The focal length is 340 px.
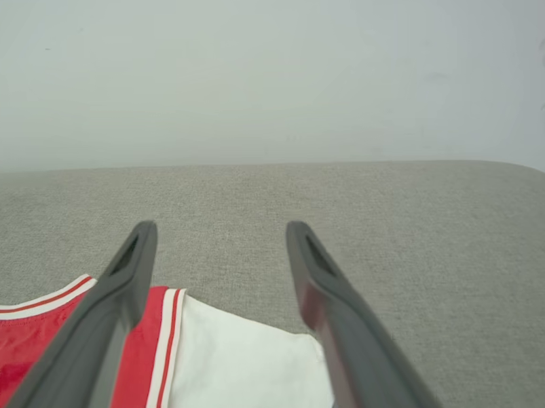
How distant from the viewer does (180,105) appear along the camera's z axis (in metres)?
0.581

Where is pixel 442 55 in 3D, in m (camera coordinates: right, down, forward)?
(0.258, -0.229, 0.555)

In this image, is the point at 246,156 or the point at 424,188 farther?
the point at 246,156

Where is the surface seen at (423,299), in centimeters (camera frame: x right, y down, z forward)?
(11.5, 7.4, 27.6)

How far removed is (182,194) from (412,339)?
0.278m

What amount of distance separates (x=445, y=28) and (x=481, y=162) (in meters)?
0.207

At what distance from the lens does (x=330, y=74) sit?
564 millimetres

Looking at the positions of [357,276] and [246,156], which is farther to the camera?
[246,156]

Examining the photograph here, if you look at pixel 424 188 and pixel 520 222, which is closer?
pixel 520 222

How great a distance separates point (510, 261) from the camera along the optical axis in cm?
31.5

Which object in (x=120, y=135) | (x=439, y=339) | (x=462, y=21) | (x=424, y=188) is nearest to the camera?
(x=439, y=339)

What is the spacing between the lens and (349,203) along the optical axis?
0.379 m

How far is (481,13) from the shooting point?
525 millimetres

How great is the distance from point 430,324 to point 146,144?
550mm

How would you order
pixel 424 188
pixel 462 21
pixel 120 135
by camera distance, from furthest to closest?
pixel 120 135 → pixel 462 21 → pixel 424 188

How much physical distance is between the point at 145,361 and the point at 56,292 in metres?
0.111

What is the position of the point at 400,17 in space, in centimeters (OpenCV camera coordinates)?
(18.5, -27.4, 52.3)

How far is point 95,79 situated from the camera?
55.0 cm

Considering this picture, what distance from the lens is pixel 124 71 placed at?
1.789ft

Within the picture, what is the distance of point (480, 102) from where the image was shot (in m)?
0.598

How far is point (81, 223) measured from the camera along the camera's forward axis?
0.343 m

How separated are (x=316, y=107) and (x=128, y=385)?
1.677 feet

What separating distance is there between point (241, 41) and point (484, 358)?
0.501 meters
